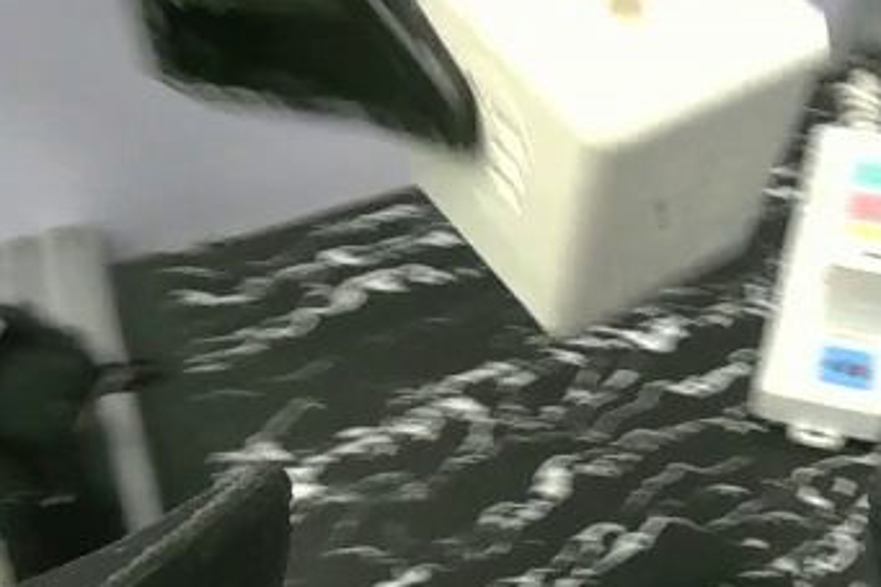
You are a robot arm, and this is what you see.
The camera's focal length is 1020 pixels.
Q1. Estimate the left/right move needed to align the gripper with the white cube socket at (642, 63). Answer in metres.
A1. Right 0.012 m

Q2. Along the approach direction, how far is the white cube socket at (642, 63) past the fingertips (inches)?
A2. Roughly 2.9 in

